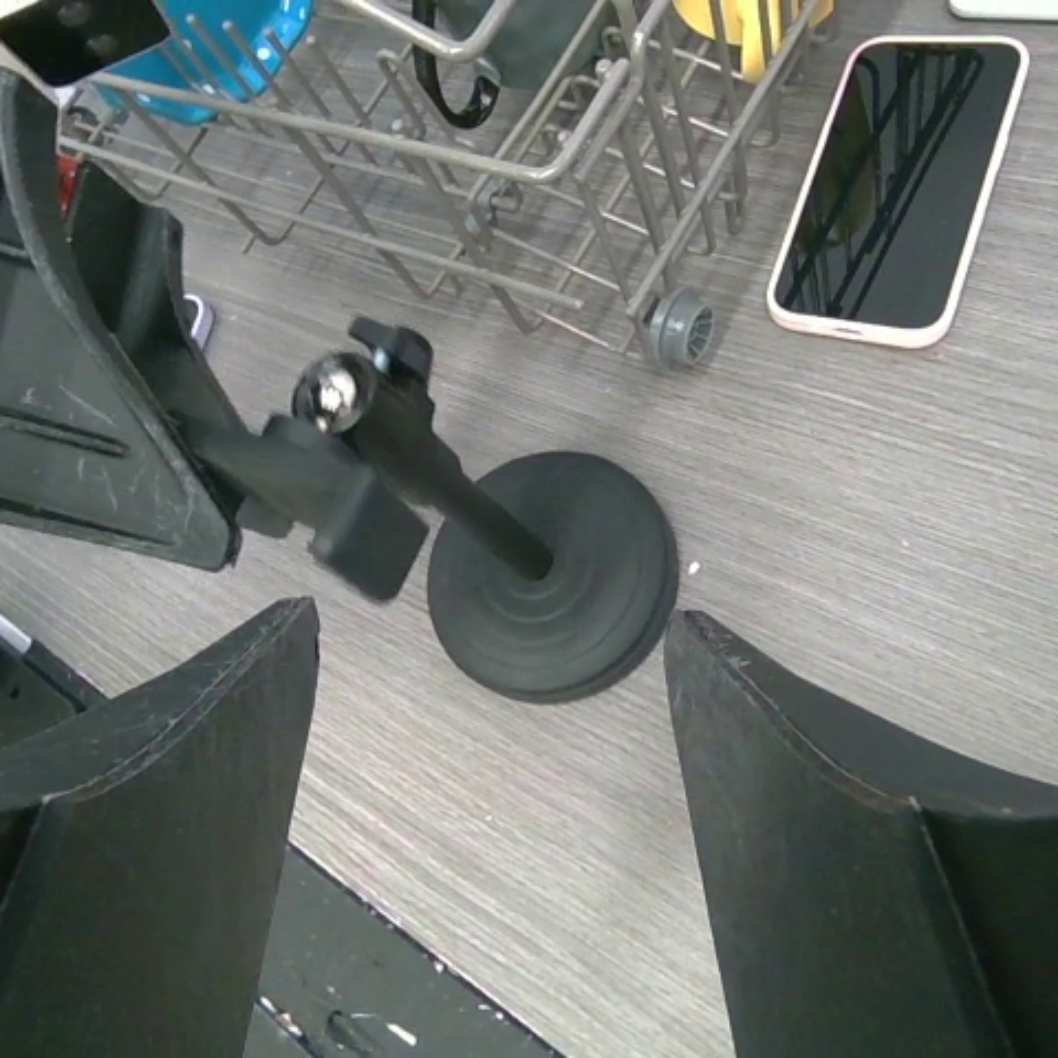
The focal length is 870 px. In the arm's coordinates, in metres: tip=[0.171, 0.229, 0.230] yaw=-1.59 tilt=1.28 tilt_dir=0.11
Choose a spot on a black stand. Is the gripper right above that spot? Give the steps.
Black stand: pixel (552, 583)
Going straight down, the gripper lands at: (708, 767)
Offset right in the picture ≈ -0.054 m
Offset up in the picture ≈ 0.074 m
Picture right, in the arm's axes = (cos(yaw), sin(yaw)) = (cos(-1.59), sin(-1.59)) = (-0.019, -1.000)
Picture up, in the arm's axes = (-sin(yaw), cos(yaw)) = (1.000, -0.019)
Move = offset right × picture right + offset up × picture up = -0.054 × (-0.019, -1.000) + 0.074 × (1.000, -0.019) = (0.075, 0.053) m
New position = tip + move = (0.171, 0.229) + (0.075, 0.053) = (0.246, 0.282) m
Length of the move = √(0.075² + 0.053²) = 0.092 m
Lined up (within 0.02 m)? 0.092 ≥ 0.02, so no
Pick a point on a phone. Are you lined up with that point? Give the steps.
Phone: pixel (880, 241)
Going straight down, the gripper lands at: (708, 767)
Offset right in the picture ≈ 0.093 m
Offset up in the picture ≈ 0.212 m
Picture right, in the arm's axes = (cos(yaw), sin(yaw)) = (cos(-1.59), sin(-1.59)) = (-0.019, -1.000)
Picture up, in the arm's axes = (-sin(yaw), cos(yaw)) = (1.000, -0.019)
Move = offset right × picture right + offset up × picture up = 0.093 × (-0.019, -1.000) + 0.212 × (1.000, -0.019) = (0.210, -0.097) m
New position = tip + move = (0.171, 0.229) + (0.210, -0.097) = (0.381, 0.132) m
Length of the move = √(0.210² + (-0.097)²) = 0.231 m
Lined up (within 0.02 m)? 0.231 ≥ 0.02, so no
